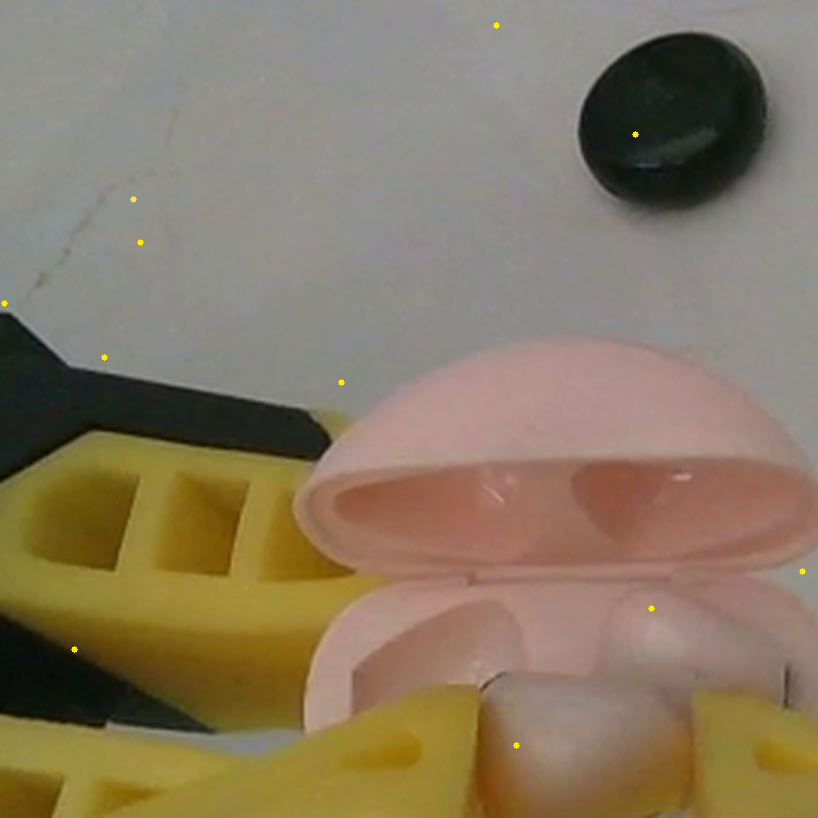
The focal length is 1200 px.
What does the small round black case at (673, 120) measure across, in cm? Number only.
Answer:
4.8
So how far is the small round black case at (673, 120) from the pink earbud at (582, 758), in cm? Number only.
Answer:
22.9
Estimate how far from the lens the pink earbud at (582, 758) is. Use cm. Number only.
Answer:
8.3
